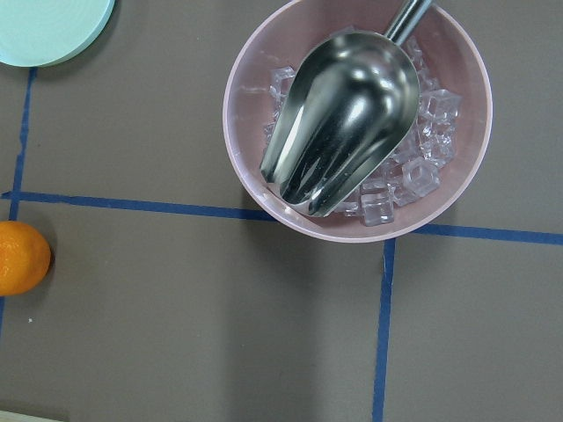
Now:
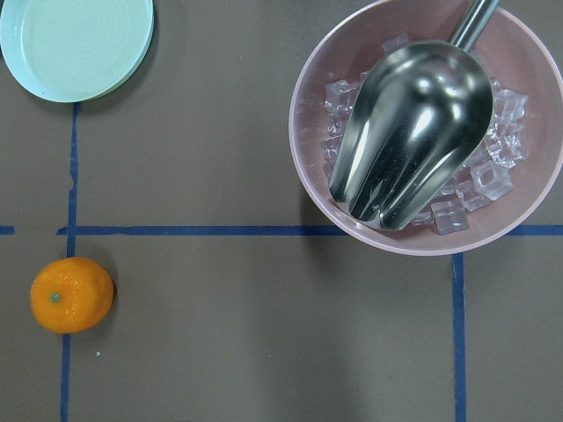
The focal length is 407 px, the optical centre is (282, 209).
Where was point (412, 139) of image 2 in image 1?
[344, 127]
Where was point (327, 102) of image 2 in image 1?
[272, 87]
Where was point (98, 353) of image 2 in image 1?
[30, 320]
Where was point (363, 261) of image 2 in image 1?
[298, 249]
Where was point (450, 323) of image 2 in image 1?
[376, 316]
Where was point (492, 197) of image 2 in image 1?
[420, 193]
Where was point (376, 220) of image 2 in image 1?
[304, 205]
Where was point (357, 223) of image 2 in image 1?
[287, 207]
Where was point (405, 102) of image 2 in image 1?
[340, 90]
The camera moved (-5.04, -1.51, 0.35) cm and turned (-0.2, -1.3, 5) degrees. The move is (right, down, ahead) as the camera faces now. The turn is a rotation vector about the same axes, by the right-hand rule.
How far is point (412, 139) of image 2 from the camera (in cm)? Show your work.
In image 1: (344, 127)
Lens distortion: small
Corrected for the turn = (344, 127) rotated by (0.2, 1.3, -5) degrees = (346, 120)
Shift in x = 346 - 412 = -66 px
Pixels from centre = 346 - 282 = 64 px
Depth = (focal length × move right - pixels from centre × move ahead) / shift = (407 × (-5.04) - 64 × 0.35) / (-66) = (-2051.28 - 22.4) / (-66) = -2073.68 / (-66) = 31.4 cm
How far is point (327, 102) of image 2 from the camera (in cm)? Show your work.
In image 1: (272, 87)
Lens distortion: small
Corrected for the turn = (272, 87) rotated by (0.2, 1.3, -5) degrees = (271, 86)
Shift in x = 271 - 327 = -56 px
Pixels from centre = 271 - 282 = -11 px
Depth = (focal length × move right - pixels from centre × move ahead) / shift = (407 × (-5.04) - (-11) × 0.35) / (-56) = (-2051.28 - (-3.85)) / (-56) = -2047.43 / (-56) = 36.6 cm
